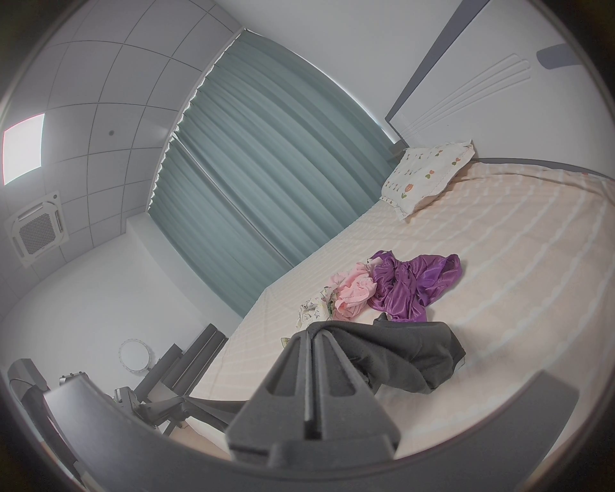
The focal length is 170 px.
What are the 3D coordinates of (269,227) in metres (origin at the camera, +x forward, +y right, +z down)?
(1.933, -0.445, -0.214)

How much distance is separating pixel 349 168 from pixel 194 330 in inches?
124.12

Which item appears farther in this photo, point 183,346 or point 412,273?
point 183,346

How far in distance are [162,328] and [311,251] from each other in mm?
2564

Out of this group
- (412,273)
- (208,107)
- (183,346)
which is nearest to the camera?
(412,273)

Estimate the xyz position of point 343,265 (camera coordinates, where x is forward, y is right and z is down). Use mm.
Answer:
(811, 181, 98)

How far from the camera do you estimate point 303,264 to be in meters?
1.463

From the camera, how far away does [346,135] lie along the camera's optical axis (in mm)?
1370

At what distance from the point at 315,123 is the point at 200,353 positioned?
3.279 m

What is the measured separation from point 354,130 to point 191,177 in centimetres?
209.6

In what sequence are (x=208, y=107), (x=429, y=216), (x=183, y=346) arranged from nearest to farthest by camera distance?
1. (x=429, y=216)
2. (x=208, y=107)
3. (x=183, y=346)

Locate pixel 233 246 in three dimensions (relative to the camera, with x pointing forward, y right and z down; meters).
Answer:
(2.179, -1.014, 0.007)

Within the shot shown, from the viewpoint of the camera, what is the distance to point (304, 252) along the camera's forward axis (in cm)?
196.3

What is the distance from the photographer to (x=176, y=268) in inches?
93.51

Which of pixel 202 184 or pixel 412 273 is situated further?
pixel 202 184

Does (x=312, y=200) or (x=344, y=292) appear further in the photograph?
(x=312, y=200)

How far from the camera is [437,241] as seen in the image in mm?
412

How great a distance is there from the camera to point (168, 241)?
8.118 ft

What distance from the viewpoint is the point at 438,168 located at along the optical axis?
0.538 m

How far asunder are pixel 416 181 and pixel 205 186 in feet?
7.429

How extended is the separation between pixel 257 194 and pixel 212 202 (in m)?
0.699

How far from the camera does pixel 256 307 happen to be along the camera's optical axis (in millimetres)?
1492

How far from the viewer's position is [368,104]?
1049 mm
